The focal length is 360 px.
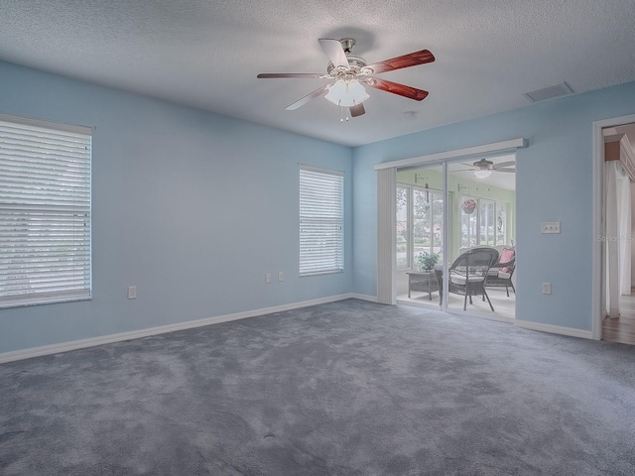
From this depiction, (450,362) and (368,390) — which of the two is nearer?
(368,390)

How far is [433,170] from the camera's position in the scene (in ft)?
16.8

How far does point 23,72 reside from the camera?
10.2 ft

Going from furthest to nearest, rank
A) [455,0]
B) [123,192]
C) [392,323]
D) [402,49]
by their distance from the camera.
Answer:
1. [392,323]
2. [123,192]
3. [402,49]
4. [455,0]

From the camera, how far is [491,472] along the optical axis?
1.63 m

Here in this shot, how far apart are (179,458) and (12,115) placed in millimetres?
3126

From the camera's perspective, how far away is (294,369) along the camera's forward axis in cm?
286

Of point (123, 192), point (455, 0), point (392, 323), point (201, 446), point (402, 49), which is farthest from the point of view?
point (392, 323)

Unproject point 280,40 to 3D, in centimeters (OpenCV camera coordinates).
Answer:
(-28, -147, 270)

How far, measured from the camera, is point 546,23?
2.48 metres

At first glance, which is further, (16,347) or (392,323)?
(392,323)

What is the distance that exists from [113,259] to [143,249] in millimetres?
293

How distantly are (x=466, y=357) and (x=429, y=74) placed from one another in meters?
2.53

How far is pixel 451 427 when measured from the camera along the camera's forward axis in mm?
2006

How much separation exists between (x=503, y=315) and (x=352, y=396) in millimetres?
2949

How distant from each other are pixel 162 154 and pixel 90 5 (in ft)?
5.64

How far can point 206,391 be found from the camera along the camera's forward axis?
2.46 meters

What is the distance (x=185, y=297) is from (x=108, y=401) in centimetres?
178

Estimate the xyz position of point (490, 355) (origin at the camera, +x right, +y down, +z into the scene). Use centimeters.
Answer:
(152, 103, 319)

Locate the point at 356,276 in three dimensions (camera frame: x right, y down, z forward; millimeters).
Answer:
(642, 625, 5938)

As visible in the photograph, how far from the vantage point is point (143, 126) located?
3770mm

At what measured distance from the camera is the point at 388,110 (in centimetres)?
421
